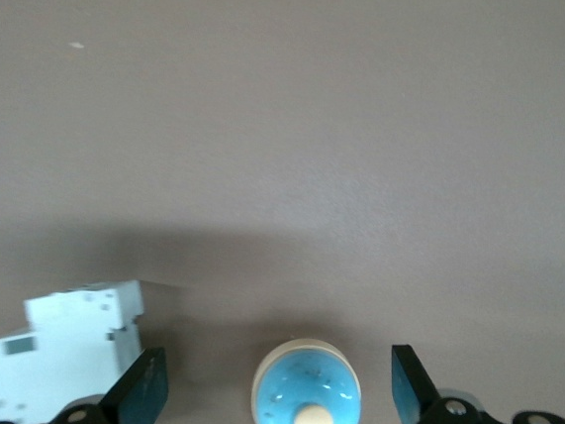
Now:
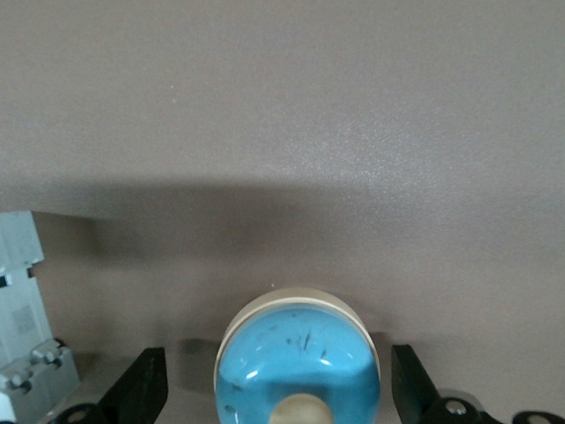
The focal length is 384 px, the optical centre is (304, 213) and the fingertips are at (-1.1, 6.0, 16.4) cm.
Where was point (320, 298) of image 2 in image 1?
[325, 347]
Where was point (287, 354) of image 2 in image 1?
[304, 381]
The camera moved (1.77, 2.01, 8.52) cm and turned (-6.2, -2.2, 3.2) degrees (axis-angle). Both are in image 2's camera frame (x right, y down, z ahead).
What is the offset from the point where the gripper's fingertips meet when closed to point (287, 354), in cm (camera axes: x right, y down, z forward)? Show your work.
In image 1: (304, 381)
Lens distortion: small
Without the rotation = (304, 381) rotated by (6.2, 2.2, -3.2) degrees = (326, 333)
Parallax in x = 326 − 287 = 39 px
Pixels from centre = 326 − 304 = 22 px
Depth = (focal length × move right − pixels from centre × move ahead) ÷ parallax = (384 × 1.77 − 22 × 8.52) ÷ 39 = (679.68 − 187.44) ÷ 39 = 492.24 ÷ 39 = 12.6 cm
Right of the camera = (x − centre x) × depth ÷ focal length = (287 − 304) × 12.6 ÷ 384 = -0.6 cm
Down from the camera = (y − centre y) × depth ÷ focal length = (354 − 213) × 12.6 ÷ 384 = 4.6 cm
Offset = (right, down, depth) − fingertips = (-0.6, 4.6, 12.6) − (-1.1, 6.0, 16.4) = (0.5, -1.4, -3.8) cm
Would the fingertips close on that exact spot? maybe
